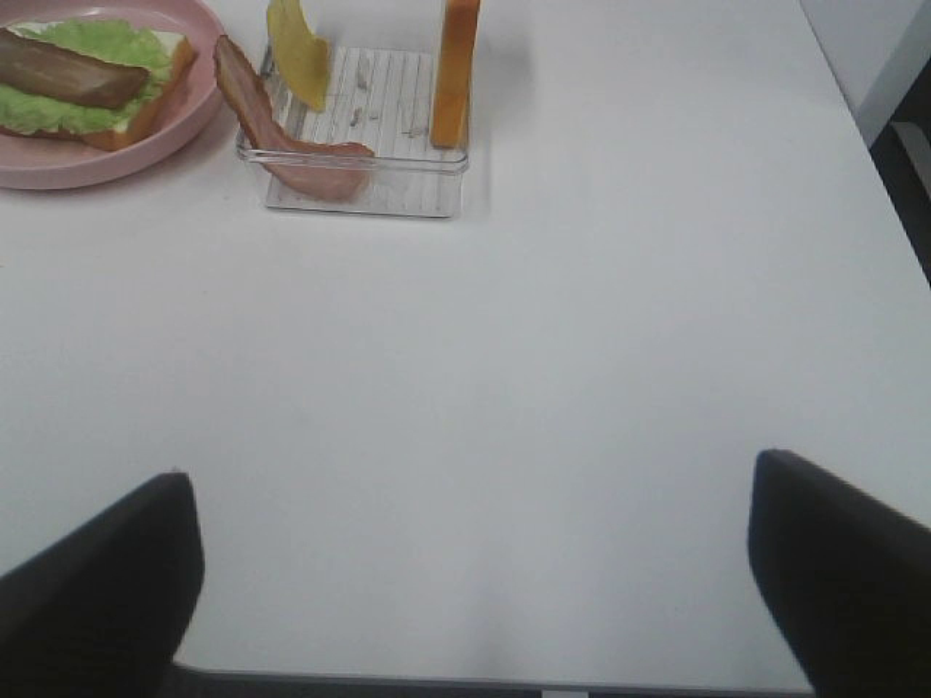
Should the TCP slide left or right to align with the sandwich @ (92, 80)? I'm going with left.
